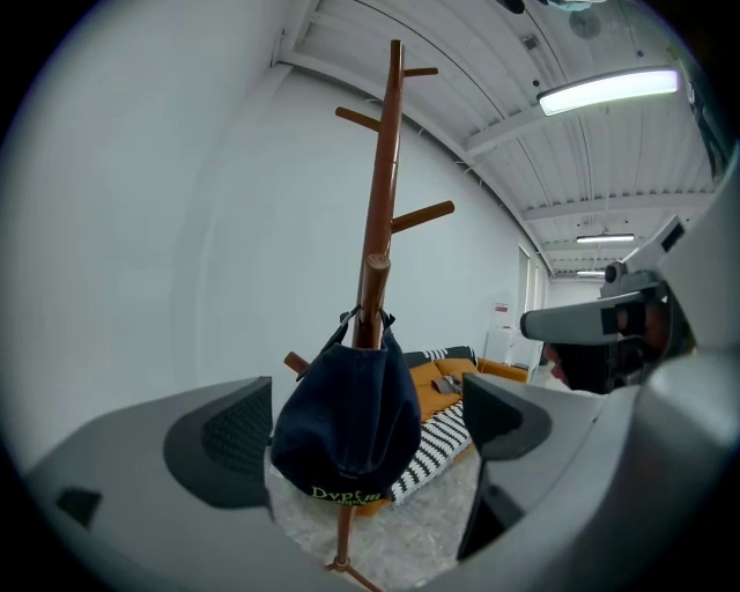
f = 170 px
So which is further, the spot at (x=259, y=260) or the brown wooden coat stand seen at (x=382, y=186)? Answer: spot at (x=259, y=260)
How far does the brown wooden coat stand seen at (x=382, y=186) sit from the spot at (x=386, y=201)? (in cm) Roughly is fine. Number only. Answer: 2
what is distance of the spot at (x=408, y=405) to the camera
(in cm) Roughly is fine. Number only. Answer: 12
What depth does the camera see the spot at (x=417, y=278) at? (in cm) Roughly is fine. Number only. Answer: 129
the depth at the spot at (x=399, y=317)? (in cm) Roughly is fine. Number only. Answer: 122
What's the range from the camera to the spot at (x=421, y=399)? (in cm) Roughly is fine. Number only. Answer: 90
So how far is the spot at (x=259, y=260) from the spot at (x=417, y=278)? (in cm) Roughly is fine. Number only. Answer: 105
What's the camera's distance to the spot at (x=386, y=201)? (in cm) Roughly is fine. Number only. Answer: 20
